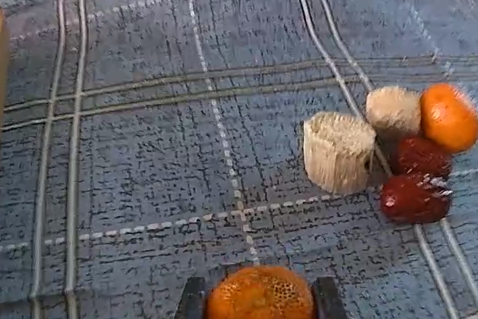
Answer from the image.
Q1. Q: distance between the orange at (x=260, y=312) and the wrinkled red date at (x=406, y=197) (cm)? Round it. Just the number.
A1. 9

Q2. Tell me: the orange at (x=260, y=312) or the wrinkled red date at (x=406, y=197), which is nearer the camera?
A2. orange

Q3. width of the wrinkled red date at (x=406, y=197) (cm)? Round it. Just the number.
A3. 2

